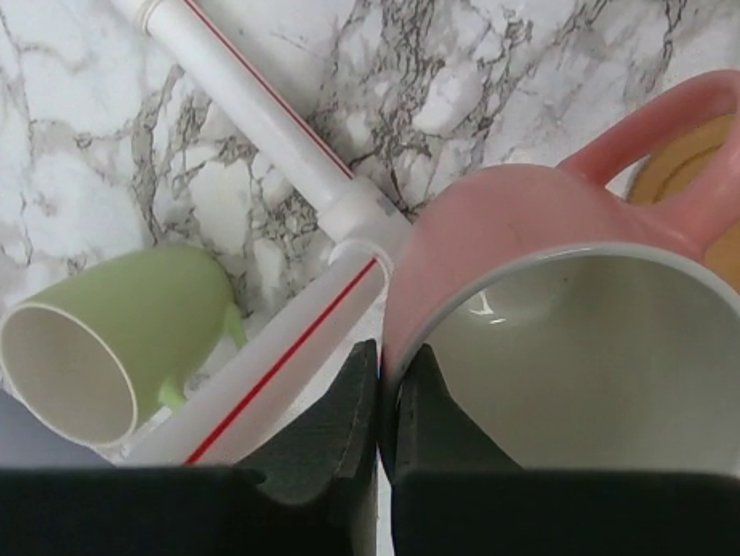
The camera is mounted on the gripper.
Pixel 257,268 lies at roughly 37.1 cm from the camera.
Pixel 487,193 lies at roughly 14.7 cm from the camera.
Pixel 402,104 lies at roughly 29.6 cm from the camera.
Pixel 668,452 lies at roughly 14.7 cm from the camera.
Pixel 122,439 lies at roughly 31.8 cm from the camera.
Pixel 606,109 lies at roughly 26.1 cm from the camera.
